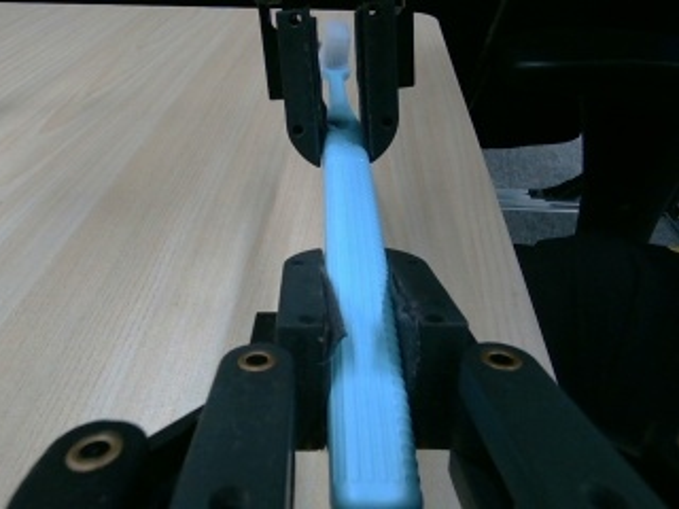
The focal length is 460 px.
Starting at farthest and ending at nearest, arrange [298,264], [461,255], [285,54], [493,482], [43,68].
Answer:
[43,68] → [461,255] → [285,54] → [298,264] → [493,482]

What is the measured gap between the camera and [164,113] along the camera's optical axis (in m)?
0.279

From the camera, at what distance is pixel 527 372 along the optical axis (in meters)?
0.065

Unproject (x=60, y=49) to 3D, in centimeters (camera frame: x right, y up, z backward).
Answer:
(-22.6, 16.6, -35.7)

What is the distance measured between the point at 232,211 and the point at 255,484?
0.564 ft

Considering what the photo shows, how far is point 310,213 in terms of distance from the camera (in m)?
0.210

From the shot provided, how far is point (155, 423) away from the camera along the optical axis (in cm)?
12.7

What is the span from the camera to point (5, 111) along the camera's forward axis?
27.6 centimetres

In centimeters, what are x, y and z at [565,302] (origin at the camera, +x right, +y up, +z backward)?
(12.3, -2.6, -25.8)

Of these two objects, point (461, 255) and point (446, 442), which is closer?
point (446, 442)

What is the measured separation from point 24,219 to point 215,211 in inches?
3.39

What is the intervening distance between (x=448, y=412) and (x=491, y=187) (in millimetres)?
175

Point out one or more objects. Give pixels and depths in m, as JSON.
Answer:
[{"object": "toothbrush", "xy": [363, 319], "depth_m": 0.080}]

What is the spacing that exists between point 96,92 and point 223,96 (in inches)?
3.44

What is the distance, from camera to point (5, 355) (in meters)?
0.146

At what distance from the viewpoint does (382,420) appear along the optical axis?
67mm

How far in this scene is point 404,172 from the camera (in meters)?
0.237

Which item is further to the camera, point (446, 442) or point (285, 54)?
point (285, 54)
